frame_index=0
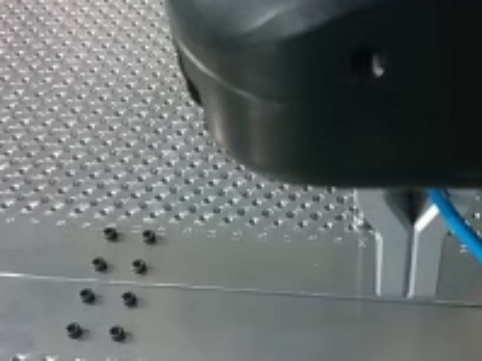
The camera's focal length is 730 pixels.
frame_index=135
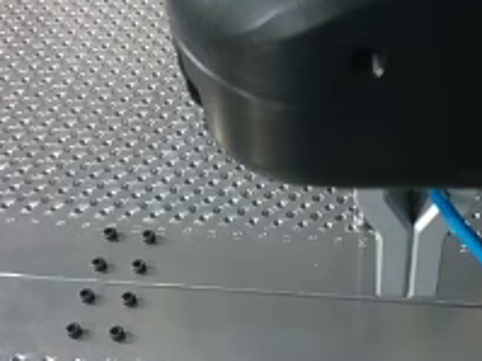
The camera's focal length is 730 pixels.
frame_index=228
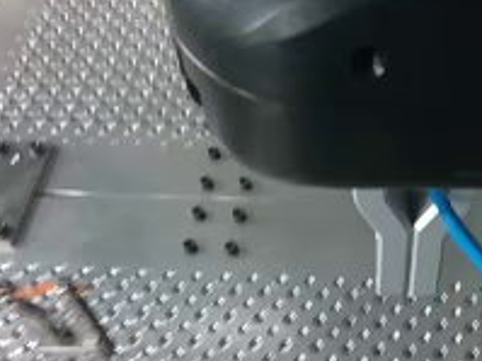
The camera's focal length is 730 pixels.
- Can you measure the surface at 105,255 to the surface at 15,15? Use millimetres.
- Around 309 millimeters.
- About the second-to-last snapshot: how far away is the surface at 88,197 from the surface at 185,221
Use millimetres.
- Around 86 millimeters.
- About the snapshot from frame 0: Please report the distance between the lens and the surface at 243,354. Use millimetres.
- Around 506 millimeters.
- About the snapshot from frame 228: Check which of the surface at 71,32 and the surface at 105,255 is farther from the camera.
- The surface at 71,32.
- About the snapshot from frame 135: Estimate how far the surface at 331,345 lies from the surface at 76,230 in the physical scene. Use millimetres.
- Around 226 millimeters.
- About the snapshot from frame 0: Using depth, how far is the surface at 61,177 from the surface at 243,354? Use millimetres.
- Around 239 millimeters.
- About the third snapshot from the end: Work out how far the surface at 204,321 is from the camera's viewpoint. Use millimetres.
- Around 530 millimeters.
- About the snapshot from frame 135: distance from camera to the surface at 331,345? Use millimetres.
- Around 504 millimeters.
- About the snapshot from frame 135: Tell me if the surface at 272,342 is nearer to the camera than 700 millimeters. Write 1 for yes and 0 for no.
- 1
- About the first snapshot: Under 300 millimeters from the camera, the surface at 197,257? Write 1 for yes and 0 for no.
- 0
